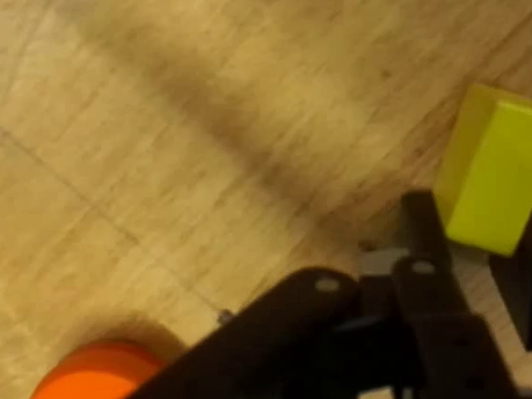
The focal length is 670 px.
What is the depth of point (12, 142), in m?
0.164
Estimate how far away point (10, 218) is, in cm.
16.9
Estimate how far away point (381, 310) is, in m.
0.122
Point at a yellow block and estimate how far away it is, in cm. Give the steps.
Pixel: (503, 180)
Edges: (466, 248), (519, 97)
Span in the image = √((519 − 466)² + (248 − 97)²) = 160 px
Real span ≈ 3.6 cm
Depth = focal length × real span / span in the image = 670 × 3.6 / 160 = 15.1 cm
